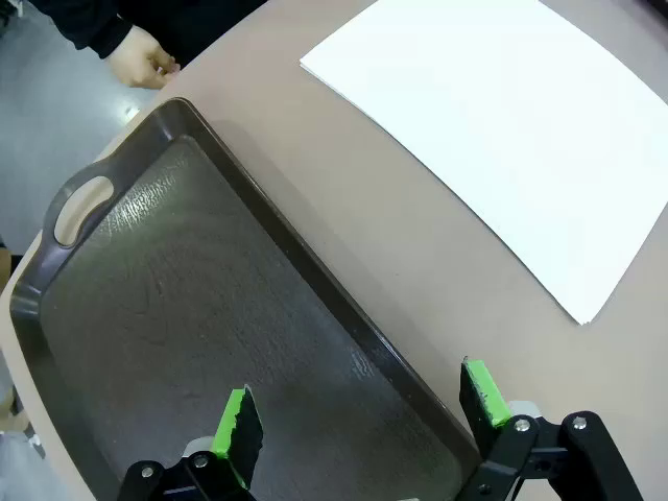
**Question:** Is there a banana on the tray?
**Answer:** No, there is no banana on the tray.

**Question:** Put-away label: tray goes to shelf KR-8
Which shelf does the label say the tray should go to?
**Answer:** The label says the tray should go to shelf KR-8.

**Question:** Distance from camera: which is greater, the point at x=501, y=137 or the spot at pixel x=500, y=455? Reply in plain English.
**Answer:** That would be the point at x=501, y=137.

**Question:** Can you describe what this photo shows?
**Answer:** A dark tray with a cut-out handle and some white paper lie on a beige surface. Two black gripper fingers with bright green on them reach in from the bottom edge. Part of a person in dark clothing, including a hand, is visible at the top left.

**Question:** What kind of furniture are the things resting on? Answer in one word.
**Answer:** Table

